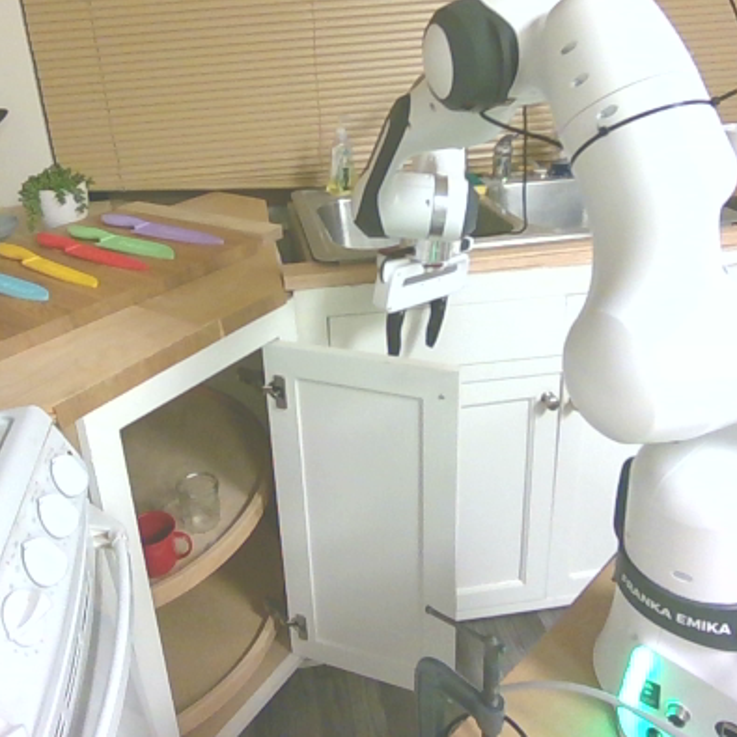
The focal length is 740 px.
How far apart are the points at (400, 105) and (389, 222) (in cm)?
18.8
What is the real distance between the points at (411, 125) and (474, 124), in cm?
8.2
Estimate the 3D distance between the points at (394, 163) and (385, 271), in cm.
23.0
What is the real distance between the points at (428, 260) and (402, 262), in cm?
4.3
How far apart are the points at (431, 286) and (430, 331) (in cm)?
10.4
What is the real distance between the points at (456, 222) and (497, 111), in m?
0.239
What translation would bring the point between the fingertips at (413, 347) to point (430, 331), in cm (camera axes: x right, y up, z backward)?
3.1, 2.8, -1.7
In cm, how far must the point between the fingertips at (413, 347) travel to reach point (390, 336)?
6.3
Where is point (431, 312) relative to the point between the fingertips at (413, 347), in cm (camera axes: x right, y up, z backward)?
3.3, 6.0, -0.5
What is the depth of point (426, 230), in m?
1.044
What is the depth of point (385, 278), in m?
1.137
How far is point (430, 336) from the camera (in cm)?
127.4
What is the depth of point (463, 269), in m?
1.243
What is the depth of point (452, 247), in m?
1.162
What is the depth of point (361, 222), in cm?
105.2
